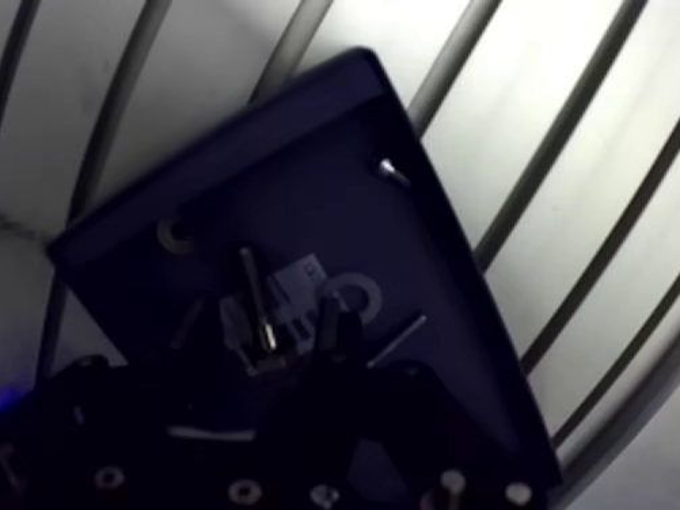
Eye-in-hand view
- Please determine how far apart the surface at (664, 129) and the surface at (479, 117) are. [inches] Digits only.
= 3.2
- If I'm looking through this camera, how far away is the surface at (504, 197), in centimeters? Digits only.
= 18.8
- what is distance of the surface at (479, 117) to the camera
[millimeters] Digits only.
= 176
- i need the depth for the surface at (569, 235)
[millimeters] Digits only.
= 196
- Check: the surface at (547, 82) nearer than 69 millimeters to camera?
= no
